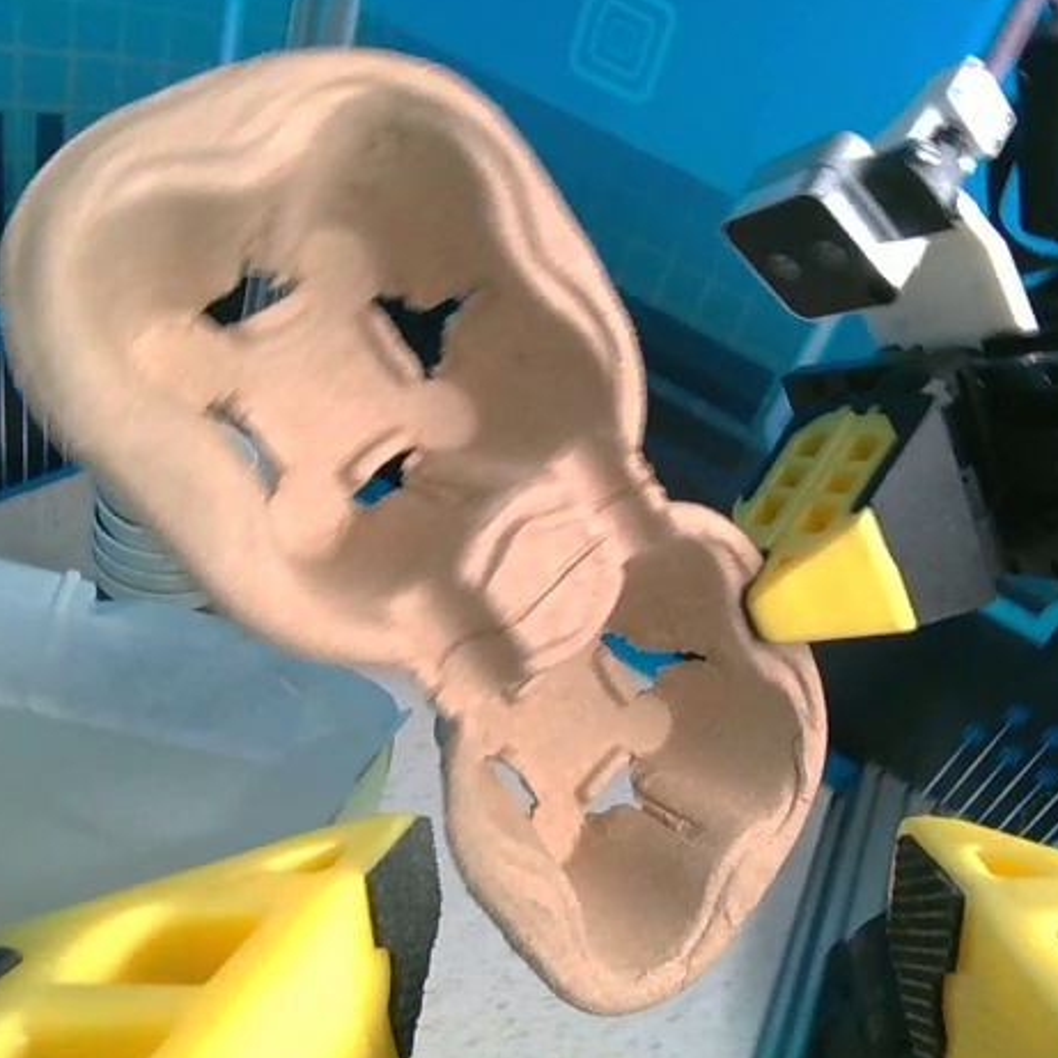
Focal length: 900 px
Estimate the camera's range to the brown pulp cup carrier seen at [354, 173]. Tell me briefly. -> Measured from the camera, the brown pulp cup carrier seen at [354, 173] is 17.9 cm away.
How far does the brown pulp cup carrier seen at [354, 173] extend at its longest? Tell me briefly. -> The maximum extent of the brown pulp cup carrier seen at [354, 173] is roughly 21.2 cm.
